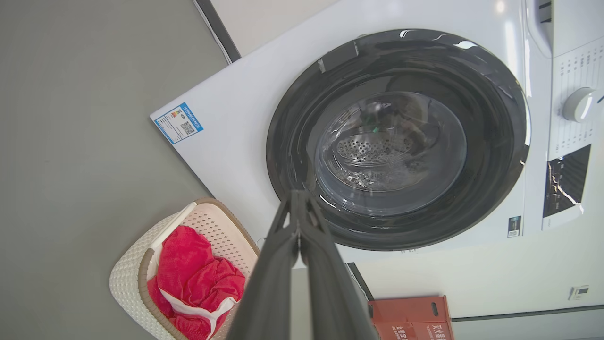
Could you tell me the width of the label seen at 179,125?

Around 70 mm

